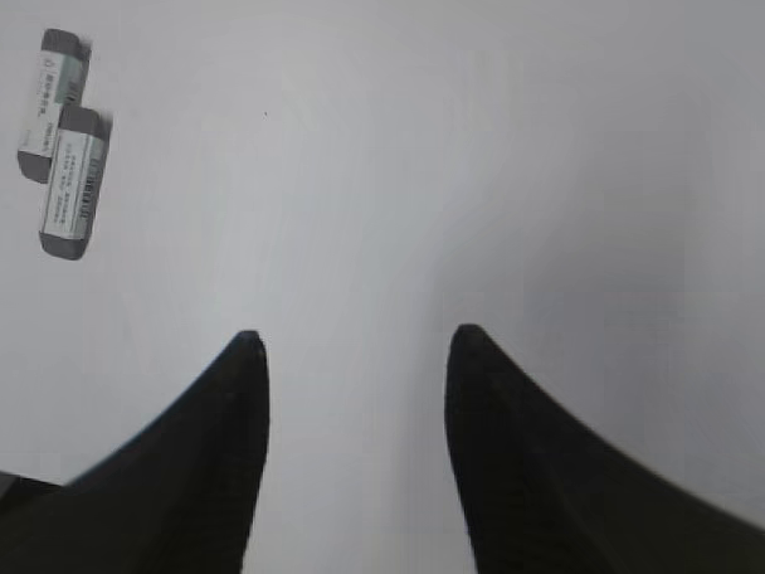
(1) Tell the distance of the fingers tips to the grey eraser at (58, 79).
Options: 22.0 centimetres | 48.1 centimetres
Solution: 22.0 centimetres
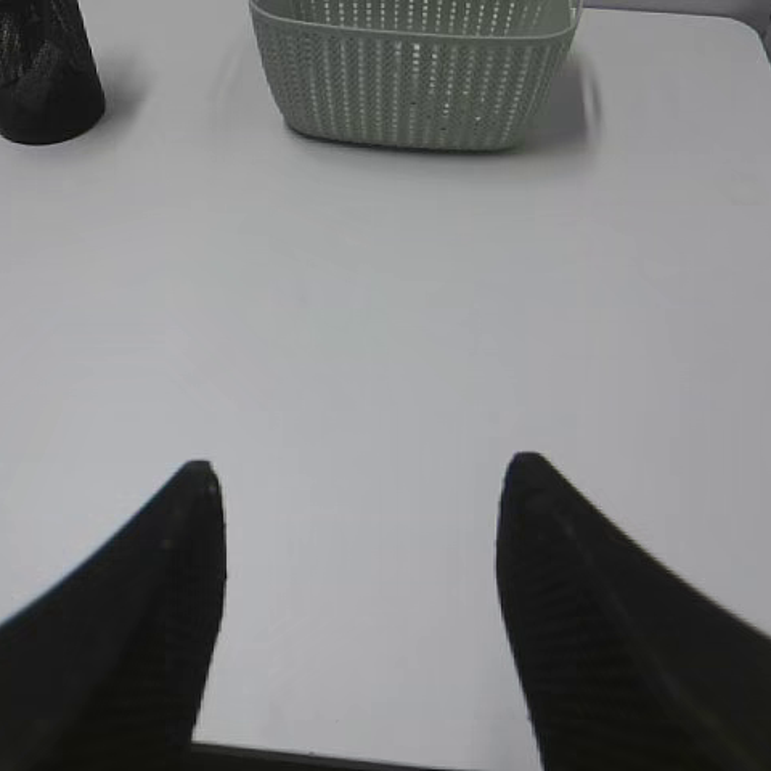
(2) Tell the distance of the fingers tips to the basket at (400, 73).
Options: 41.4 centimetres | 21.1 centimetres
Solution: 41.4 centimetres
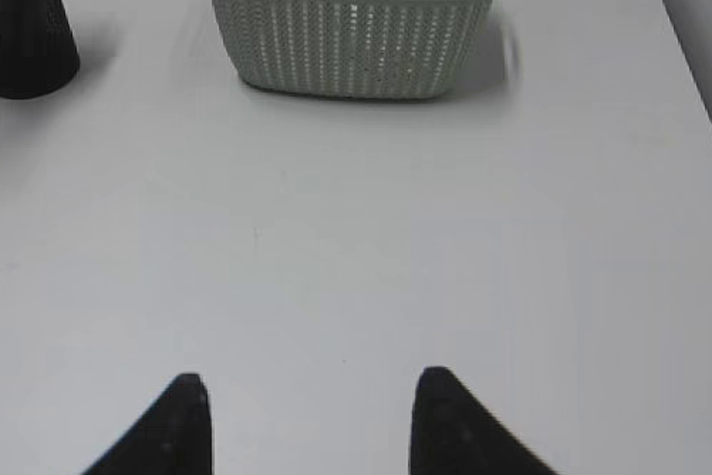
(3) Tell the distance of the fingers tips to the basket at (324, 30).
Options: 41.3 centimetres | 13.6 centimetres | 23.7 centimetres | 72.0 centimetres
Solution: 41.3 centimetres
